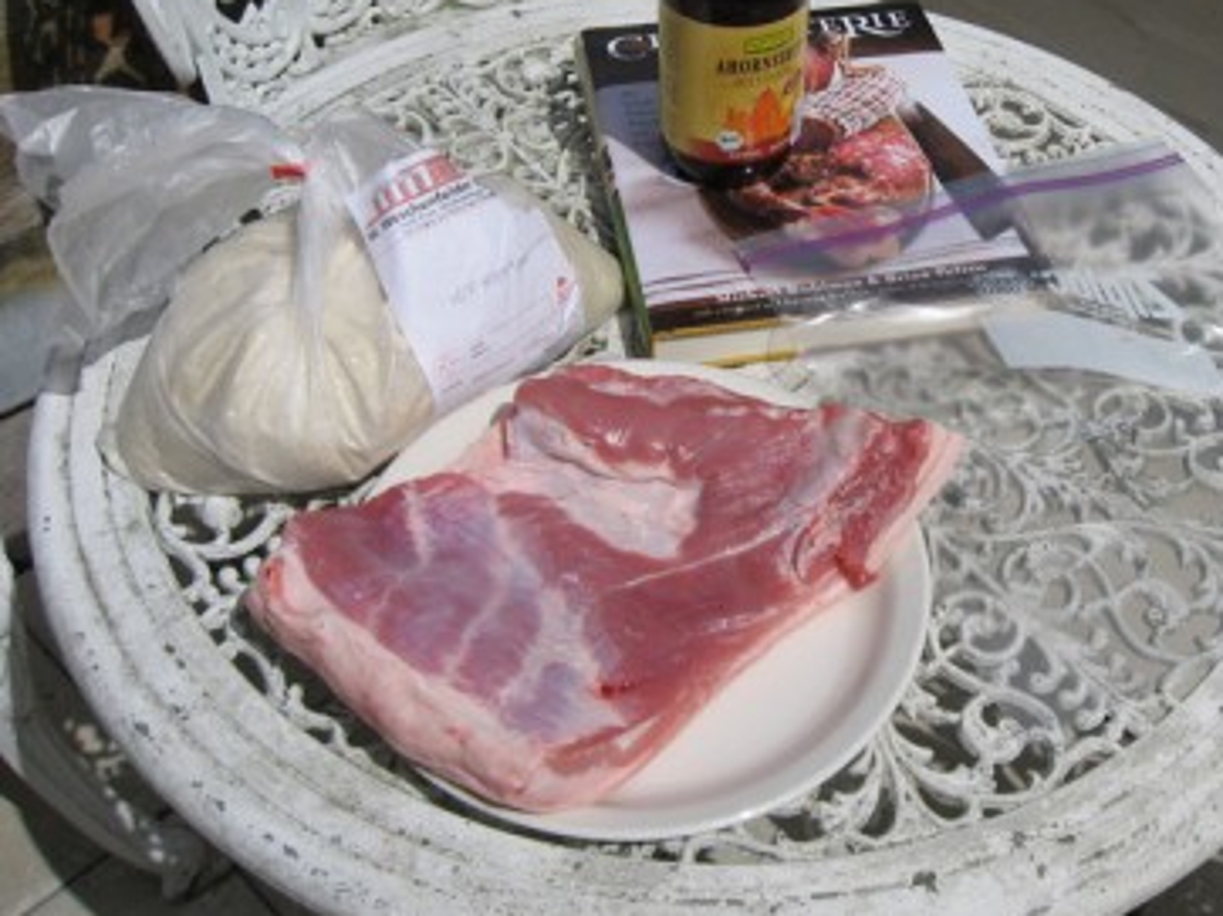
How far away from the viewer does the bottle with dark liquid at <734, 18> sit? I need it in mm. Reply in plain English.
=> The distance between the lens and the bottle with dark liquid at <734, 18> is 1106 mm.
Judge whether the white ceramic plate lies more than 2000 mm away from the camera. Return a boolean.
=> false
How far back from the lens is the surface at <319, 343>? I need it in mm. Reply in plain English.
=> The surface at <319, 343> has a depth from the camera of 1017 mm.
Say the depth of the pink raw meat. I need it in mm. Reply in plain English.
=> The z-distance from the camera to the pink raw meat is 996 mm.
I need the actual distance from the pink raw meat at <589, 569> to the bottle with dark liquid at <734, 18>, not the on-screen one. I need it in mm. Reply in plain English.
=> The actual distance between the pink raw meat at <589, 569> and the bottle with dark liquid at <734, 18> is close to 282 mm.
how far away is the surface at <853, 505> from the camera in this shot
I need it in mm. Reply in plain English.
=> The camera is separated from the surface at <853, 505> by 1024 mm.
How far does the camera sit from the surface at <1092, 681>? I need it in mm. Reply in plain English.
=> From the viewpoint of this photo, the surface at <1092, 681> is 1007 mm away.
